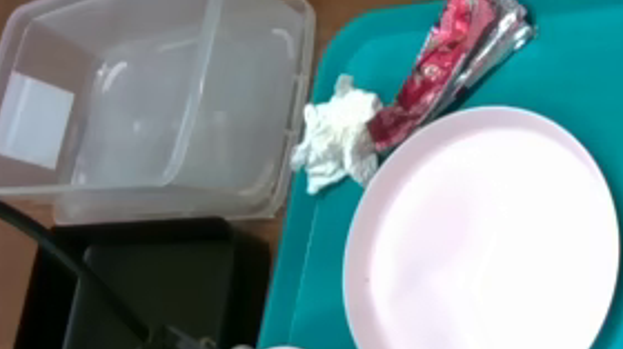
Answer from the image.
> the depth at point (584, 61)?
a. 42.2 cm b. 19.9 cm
a
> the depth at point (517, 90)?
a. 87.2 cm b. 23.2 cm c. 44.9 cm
c
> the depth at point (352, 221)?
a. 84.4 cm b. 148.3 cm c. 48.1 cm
c
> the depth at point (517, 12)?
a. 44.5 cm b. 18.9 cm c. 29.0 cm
a
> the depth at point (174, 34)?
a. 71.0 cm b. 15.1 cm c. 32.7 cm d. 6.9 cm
a
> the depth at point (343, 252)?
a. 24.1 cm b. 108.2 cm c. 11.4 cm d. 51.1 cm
d
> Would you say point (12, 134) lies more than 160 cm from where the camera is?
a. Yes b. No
b
